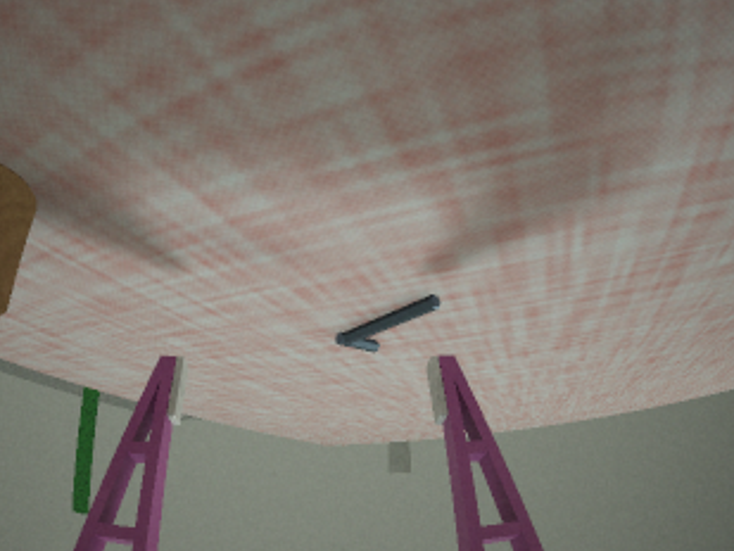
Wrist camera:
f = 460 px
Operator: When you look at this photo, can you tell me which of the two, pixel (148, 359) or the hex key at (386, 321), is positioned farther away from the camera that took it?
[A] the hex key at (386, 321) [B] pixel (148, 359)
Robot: B
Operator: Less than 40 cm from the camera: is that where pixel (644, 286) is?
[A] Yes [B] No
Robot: A
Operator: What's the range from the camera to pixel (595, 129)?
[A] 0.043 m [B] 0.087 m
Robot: B
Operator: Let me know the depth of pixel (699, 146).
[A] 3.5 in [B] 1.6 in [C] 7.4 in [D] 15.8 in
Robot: A
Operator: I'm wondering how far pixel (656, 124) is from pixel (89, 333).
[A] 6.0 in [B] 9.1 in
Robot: B
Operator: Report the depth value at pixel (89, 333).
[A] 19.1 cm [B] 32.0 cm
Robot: A
